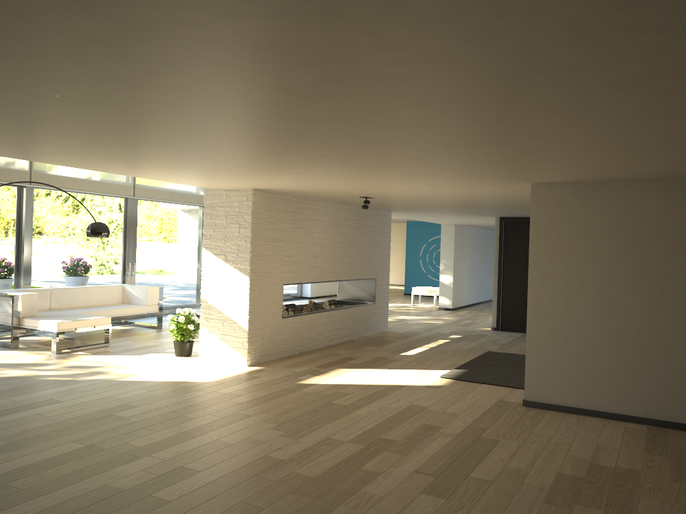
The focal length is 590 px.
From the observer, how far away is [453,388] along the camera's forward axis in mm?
5781

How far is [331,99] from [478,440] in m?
2.81

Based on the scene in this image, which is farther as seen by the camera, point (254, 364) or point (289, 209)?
point (289, 209)

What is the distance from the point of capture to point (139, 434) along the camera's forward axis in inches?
161

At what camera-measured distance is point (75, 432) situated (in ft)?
13.4

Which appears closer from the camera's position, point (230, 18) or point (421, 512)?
point (230, 18)

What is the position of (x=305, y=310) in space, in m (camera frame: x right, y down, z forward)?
(-0.51, 0.84, 8.14)

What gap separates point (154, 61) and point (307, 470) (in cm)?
250

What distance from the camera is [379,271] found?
940cm

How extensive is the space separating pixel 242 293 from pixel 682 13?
5.50 meters

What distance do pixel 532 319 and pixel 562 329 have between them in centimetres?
25

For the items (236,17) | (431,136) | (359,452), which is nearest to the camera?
(236,17)

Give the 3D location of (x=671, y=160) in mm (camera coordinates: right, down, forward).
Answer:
(2090, -563, 3779)

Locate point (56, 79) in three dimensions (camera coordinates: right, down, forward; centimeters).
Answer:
(-111, -66, 231)

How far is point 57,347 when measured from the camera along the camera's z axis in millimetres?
6850

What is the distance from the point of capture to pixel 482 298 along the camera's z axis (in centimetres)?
1557

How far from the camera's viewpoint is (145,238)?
10.5 meters

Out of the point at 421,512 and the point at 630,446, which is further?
the point at 630,446

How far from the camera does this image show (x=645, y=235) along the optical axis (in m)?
4.75

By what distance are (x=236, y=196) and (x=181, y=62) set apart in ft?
15.0

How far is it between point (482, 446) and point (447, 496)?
0.94m

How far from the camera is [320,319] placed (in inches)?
309

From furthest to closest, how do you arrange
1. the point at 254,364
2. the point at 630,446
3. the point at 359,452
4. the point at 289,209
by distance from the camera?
the point at 289,209 → the point at 254,364 → the point at 630,446 → the point at 359,452
